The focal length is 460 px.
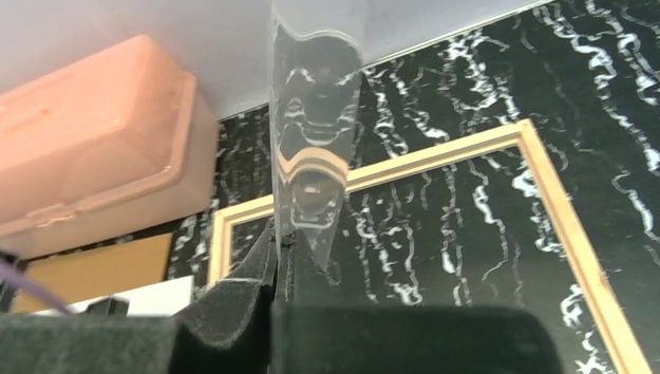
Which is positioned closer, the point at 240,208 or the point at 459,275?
the point at 459,275

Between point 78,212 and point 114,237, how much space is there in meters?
0.106

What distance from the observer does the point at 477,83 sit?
64.3cm

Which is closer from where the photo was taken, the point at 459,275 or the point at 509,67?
the point at 459,275

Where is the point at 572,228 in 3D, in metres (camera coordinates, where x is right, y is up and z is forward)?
(0.252, -0.043, 0.489)

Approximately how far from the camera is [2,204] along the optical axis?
2.066 ft

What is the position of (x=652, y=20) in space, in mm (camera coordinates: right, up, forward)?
(408, 211, 599)

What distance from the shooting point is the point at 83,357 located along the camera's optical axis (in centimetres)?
3.0

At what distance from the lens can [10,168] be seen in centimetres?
58.3

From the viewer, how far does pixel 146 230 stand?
71.6 centimetres

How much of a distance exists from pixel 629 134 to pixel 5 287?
62.0 cm

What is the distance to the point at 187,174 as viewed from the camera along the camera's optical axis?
2.092 ft

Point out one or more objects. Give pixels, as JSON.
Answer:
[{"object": "pane", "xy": [316, 87]}]

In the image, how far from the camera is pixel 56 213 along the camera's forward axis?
2.093 feet

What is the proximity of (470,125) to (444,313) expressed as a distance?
1.996ft

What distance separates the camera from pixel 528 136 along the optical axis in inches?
22.20

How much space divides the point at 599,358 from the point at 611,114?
11.14 inches

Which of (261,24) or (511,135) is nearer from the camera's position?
(511,135)
